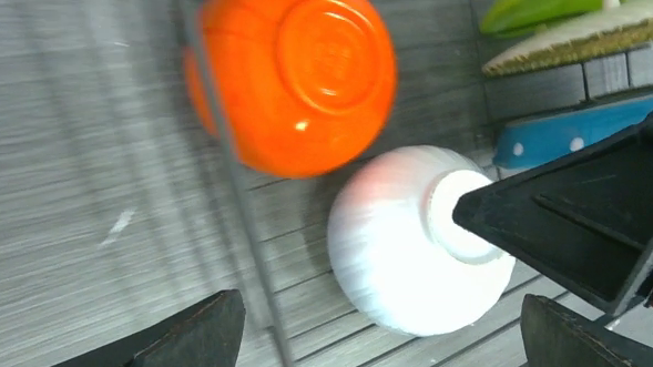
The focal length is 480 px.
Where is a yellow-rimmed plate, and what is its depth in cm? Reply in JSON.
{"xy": [628, 26], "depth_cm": 25.0}
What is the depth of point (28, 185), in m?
0.232
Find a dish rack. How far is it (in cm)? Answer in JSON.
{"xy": [262, 264], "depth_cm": 29.5}
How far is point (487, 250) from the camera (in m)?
0.248
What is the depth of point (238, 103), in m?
0.221
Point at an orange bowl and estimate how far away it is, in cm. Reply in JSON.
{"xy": [296, 71], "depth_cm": 21.4}
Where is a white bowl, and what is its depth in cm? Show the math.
Position in the image: (407, 253)
Edge pixels: (389, 151), (444, 333)
Apparent size = sqrt((444 - 389)^2 + (333 - 151)^2) = 190 px
Actual size: about 10.7 cm
Distance = focal length * actual size / apparent size = 480 * 10.7 / 190 = 27.0 cm
